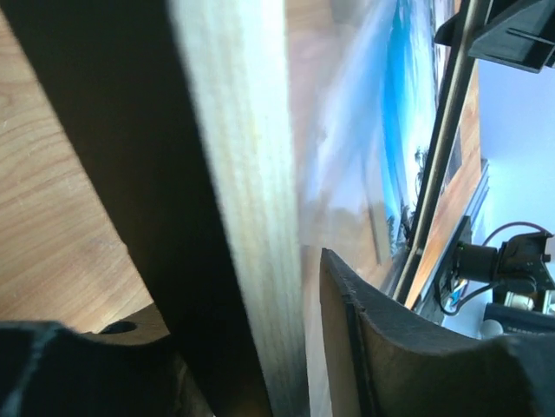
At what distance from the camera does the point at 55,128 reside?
0.153m

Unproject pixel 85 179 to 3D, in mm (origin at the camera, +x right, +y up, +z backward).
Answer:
(-84, 13, -164)

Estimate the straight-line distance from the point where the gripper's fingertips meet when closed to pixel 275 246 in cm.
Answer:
8.7

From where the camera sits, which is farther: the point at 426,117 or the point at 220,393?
the point at 426,117

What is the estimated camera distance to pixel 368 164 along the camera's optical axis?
0.368 m

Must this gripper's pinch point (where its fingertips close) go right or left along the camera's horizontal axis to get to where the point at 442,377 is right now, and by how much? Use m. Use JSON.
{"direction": "right", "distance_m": 0.020}

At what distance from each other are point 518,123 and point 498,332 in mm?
477

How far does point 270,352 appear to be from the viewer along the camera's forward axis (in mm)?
71

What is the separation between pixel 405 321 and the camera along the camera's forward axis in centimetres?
7.8

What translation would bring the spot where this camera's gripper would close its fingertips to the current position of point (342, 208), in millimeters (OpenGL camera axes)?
(59, 18, -191)

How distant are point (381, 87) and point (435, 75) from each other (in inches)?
6.77

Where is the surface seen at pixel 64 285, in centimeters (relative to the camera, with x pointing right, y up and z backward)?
(-9.2, -3.3, -16.1)

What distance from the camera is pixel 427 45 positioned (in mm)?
469

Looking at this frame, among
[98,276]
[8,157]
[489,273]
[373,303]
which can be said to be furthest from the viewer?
[489,273]

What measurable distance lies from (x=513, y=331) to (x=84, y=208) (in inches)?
38.83

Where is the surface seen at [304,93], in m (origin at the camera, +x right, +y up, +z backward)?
(0.021, 0.086, -0.283)

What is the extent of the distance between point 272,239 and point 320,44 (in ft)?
0.877

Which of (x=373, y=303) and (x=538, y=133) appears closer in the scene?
(x=373, y=303)

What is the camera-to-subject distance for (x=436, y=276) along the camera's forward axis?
585mm

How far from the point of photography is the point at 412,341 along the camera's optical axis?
6.2 centimetres

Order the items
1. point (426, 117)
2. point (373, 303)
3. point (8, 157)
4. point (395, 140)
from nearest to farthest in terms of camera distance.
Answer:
point (373, 303), point (8, 157), point (395, 140), point (426, 117)

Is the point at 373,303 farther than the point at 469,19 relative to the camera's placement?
No

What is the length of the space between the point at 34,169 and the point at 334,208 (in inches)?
9.14

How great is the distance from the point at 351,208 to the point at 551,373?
0.324 m

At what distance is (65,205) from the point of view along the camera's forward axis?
159 millimetres

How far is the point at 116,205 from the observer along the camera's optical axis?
0.052 m

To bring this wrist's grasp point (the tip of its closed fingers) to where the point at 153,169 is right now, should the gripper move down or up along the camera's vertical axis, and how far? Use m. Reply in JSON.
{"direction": "up", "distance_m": 0.024}
